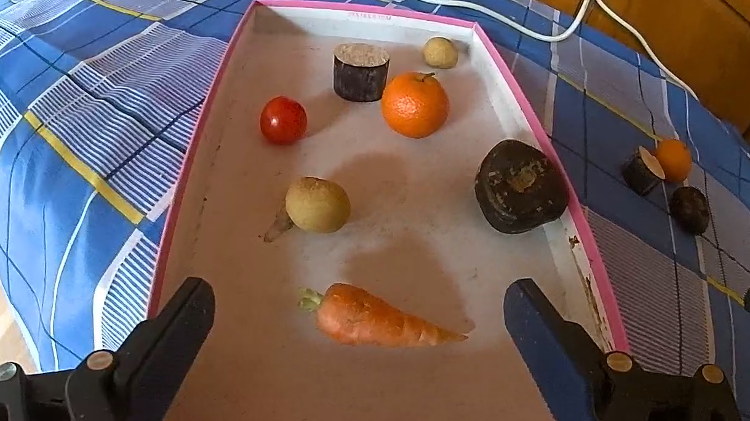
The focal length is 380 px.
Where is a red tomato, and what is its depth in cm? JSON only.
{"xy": [284, 117], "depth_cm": 19.0}
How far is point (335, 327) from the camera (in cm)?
12.5
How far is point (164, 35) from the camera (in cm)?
27.7
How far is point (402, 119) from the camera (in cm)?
20.3
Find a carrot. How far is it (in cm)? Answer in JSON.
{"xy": [352, 314], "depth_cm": 12.6}
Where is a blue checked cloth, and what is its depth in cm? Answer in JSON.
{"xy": [72, 92], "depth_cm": 21.6}
